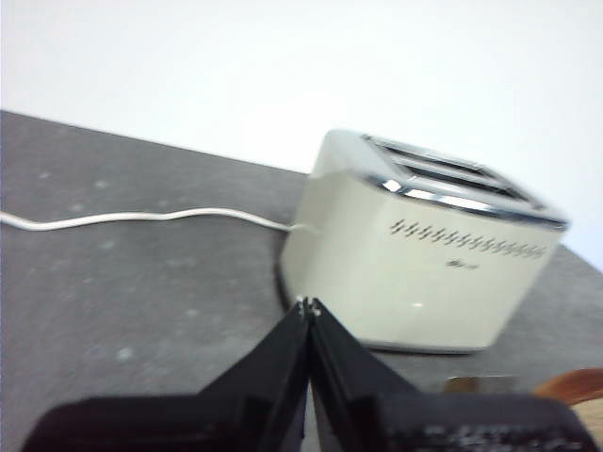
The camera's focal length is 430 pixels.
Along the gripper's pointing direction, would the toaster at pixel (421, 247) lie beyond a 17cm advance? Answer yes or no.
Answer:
Yes
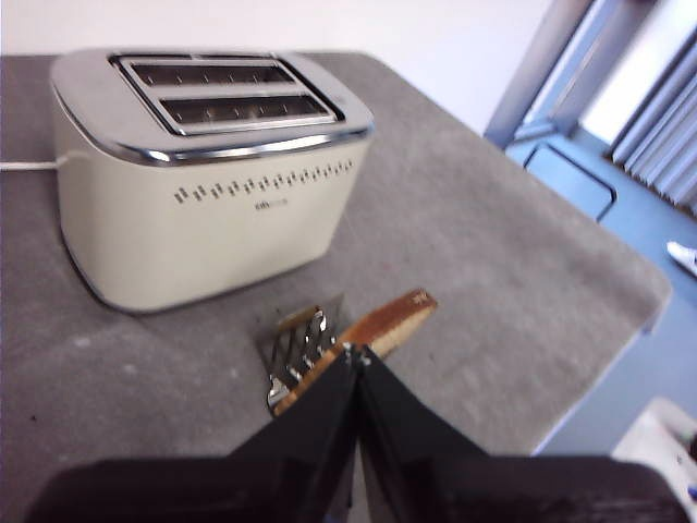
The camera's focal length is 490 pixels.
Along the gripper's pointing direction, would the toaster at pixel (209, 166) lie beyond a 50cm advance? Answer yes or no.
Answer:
No
